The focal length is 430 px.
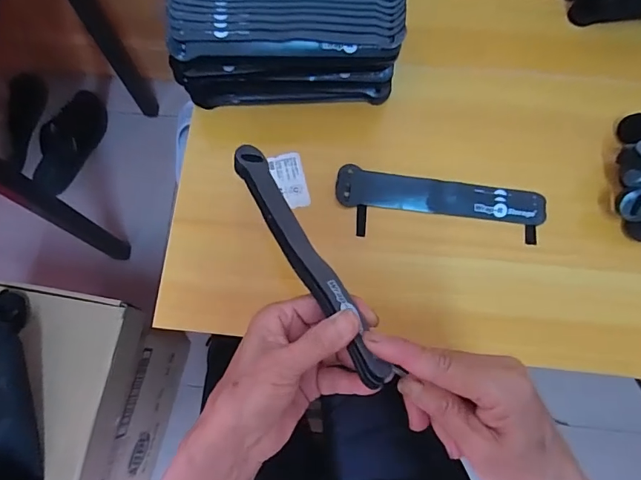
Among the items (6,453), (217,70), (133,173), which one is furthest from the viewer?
(133,173)

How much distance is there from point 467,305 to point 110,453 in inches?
20.71

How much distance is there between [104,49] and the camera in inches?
31.36

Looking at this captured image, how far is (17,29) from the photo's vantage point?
0.874 m

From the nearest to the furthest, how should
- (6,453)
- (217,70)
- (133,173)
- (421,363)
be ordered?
(421,363) → (217,70) → (6,453) → (133,173)

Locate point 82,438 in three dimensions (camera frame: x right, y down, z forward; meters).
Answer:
(-0.287, 0.239, 0.498)

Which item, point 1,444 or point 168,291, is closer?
point 168,291

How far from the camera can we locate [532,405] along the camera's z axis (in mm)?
227

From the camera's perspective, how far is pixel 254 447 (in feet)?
0.814

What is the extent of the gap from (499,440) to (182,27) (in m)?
0.389

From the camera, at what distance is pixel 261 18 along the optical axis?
0.385 metres

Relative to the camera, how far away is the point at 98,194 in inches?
37.16

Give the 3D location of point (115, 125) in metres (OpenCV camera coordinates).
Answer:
(-0.492, -0.274, 1.034)

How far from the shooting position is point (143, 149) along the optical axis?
1.031 meters

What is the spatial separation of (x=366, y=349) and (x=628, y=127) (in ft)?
1.264

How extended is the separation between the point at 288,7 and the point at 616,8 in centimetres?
32.8

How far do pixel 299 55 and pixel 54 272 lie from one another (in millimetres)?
813

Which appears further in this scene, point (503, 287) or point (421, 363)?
point (503, 287)

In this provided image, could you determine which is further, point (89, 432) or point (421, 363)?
point (89, 432)

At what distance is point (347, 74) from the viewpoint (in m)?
0.426

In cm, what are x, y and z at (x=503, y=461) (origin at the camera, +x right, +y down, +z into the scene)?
(9.7, 11.8, 22.9)

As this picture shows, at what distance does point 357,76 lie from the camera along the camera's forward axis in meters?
0.426

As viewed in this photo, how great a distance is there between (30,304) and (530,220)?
22.94 inches
